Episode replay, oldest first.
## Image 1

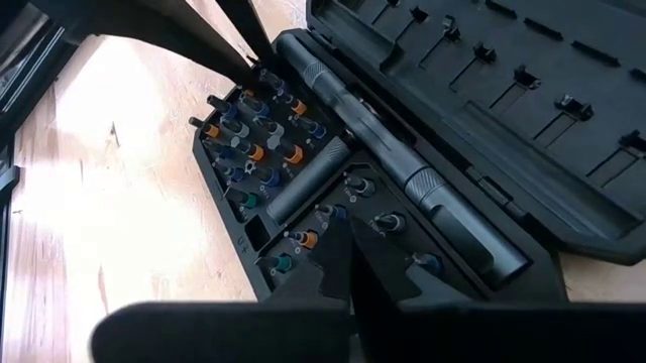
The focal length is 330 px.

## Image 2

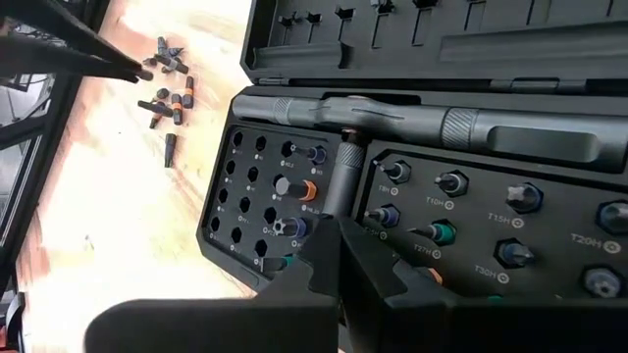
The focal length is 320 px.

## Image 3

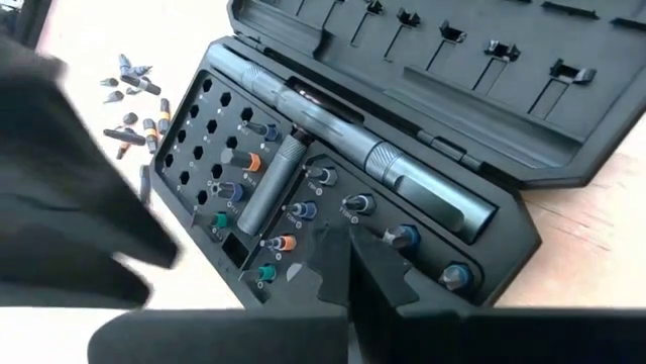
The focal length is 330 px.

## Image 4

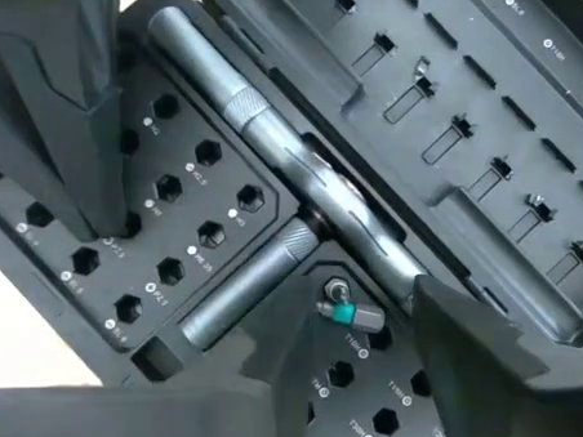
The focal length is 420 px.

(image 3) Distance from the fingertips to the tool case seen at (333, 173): 26 mm.
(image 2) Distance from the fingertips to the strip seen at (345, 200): 13 mm.
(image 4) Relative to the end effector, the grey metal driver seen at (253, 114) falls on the left.
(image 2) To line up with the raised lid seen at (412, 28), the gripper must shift right.
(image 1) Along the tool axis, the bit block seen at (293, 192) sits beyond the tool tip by 38 mm.
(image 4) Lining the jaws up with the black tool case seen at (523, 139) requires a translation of 54 mm to the right and 35 mm up.
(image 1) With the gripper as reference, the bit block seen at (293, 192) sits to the left.
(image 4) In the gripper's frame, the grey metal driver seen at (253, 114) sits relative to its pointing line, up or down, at 45 mm up.
